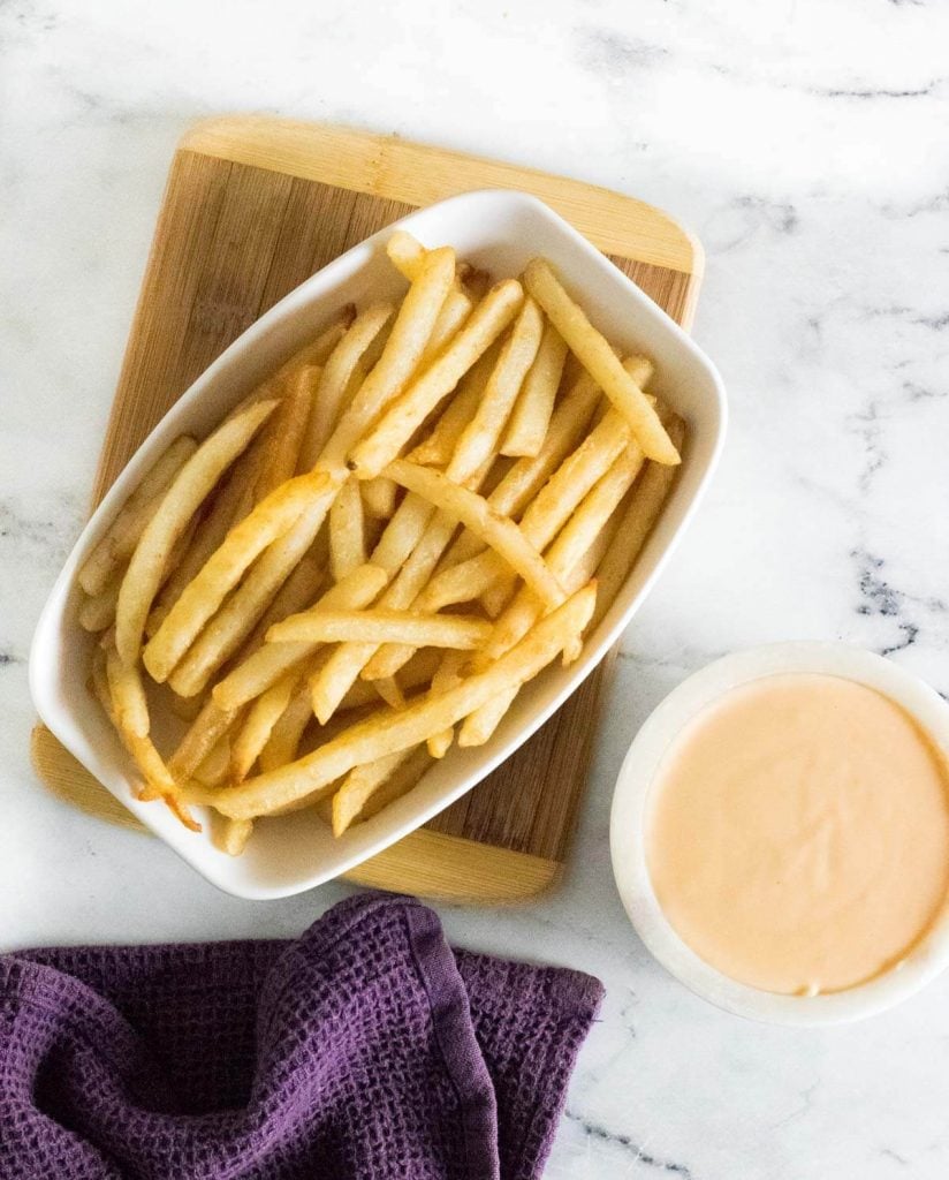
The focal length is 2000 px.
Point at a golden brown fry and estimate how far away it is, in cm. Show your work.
Pixel: (401, 723)
Endpoints: (224, 815), (592, 609)
Size in pixels = √((592 − 224)² + (815 − 609)²) = 422 px
Actual size ≈ 11.7 cm
Depth = focal length × actual size ÷ size in pixels = 2000 × 11.7 ÷ 422 = 55.5 cm
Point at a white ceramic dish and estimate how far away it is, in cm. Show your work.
Pixel: (259, 356)
Endpoints: (153, 829), (596, 250)
Size in pixels = √((596 − 153)² + (829 − 250)²) = 729 px
Actual size ≈ 21.2 cm
Depth = focal length × actual size ÷ size in pixels = 2000 × 21.2 ÷ 729 = 58.2 cm
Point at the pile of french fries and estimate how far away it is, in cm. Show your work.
Pixel: (376, 549)
Endpoints: (135, 761), (606, 341)
Size in pixels = √((606 − 135)² + (761 − 341)²) = 631 px
Actual size ≈ 17.9 cm
Depth = focal length × actual size ÷ size in pixels = 2000 × 17.9 ÷ 631 = 56.7 cm
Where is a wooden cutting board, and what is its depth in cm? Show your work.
Pixel: (244, 271)
Endpoints: (286, 123), (486, 901)
Size in pixels = √((486 − 286)² + (901 − 123)²) = 803 px
Actual size ≈ 25.4 cm
Depth = focal length × actual size ÷ size in pixels = 2000 × 25.4 ÷ 803 = 63.3 cm
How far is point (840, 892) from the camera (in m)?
0.585
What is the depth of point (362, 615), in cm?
54.7
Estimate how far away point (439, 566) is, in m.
0.572
